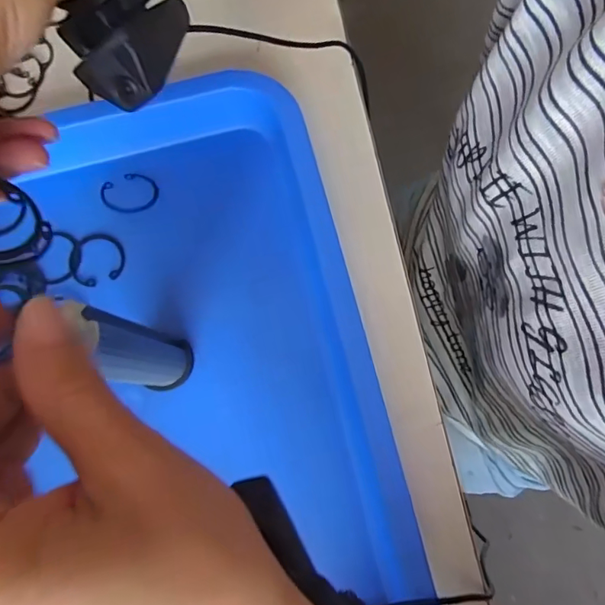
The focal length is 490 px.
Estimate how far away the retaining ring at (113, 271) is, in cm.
32.6
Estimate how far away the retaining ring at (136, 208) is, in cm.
32.9
